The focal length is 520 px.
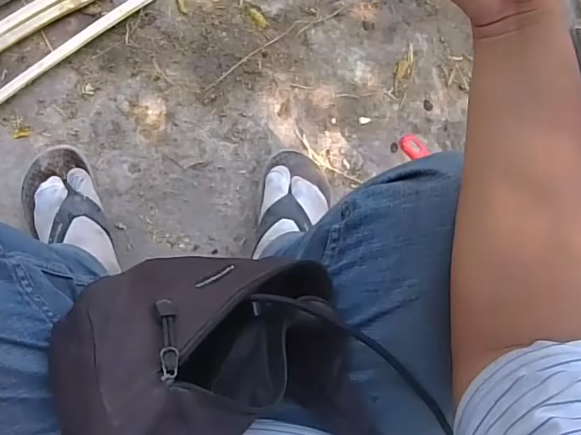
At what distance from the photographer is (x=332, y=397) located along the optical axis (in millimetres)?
349

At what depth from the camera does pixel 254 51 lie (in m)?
0.74

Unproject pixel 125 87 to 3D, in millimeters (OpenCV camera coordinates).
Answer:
(-228, -186, 682)

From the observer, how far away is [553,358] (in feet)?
0.89

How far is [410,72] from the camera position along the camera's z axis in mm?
798

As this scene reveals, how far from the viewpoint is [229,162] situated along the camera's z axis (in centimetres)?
72.1

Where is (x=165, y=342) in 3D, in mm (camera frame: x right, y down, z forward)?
(-71, 72, 284)

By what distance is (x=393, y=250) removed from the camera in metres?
0.36

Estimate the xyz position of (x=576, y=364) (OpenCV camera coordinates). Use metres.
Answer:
(0.172, 0.082, 0.261)

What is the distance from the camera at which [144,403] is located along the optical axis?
250 millimetres

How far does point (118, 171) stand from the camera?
671 millimetres

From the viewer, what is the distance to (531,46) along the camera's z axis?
0.898 feet
